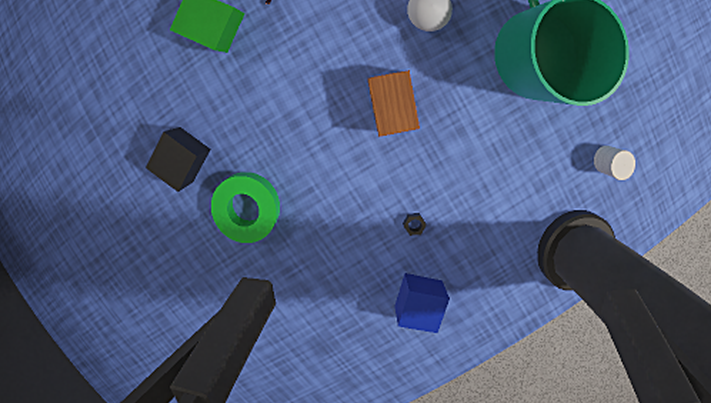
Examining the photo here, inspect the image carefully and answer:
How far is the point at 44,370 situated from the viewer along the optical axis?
0.44 meters

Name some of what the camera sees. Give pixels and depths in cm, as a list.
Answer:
- mug (563, 46): 36.9 cm
- ball (430, 9): 33.2 cm
- nut (414, 217): 41.1 cm
- block (393, 103): 35.1 cm

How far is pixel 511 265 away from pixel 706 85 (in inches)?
12.68

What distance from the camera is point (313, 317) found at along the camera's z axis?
1.487 feet

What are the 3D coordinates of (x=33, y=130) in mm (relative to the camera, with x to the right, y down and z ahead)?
(-377, -67, 405)

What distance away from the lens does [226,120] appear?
39.9 cm

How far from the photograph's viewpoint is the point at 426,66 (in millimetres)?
382

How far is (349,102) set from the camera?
393mm

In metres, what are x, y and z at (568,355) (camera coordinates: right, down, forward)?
(0.716, 0.557, 1.320)

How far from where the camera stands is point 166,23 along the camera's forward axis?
14.75 inches

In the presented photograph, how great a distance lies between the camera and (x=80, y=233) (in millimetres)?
435

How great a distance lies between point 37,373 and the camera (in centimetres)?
42.3
